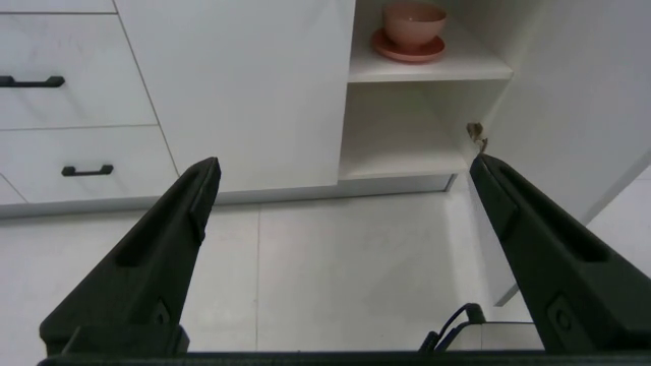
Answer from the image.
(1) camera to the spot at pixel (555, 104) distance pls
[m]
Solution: 0.620 m
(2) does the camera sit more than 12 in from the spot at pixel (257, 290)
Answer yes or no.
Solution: yes
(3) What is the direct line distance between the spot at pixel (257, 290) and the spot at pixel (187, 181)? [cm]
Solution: 70.8 cm
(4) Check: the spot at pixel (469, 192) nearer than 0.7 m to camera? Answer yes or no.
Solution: no
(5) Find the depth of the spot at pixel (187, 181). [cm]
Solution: 10.7 cm
